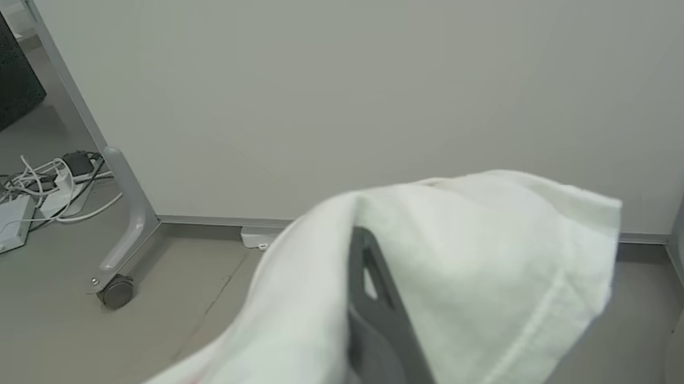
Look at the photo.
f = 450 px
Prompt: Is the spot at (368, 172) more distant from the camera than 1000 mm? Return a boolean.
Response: False

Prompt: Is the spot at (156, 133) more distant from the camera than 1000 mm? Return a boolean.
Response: False

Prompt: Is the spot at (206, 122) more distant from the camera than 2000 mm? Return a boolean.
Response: False

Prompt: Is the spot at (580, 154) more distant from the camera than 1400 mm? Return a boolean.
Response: False

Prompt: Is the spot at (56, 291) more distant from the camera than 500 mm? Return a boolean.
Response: True

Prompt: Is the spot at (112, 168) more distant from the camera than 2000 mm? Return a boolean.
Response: False

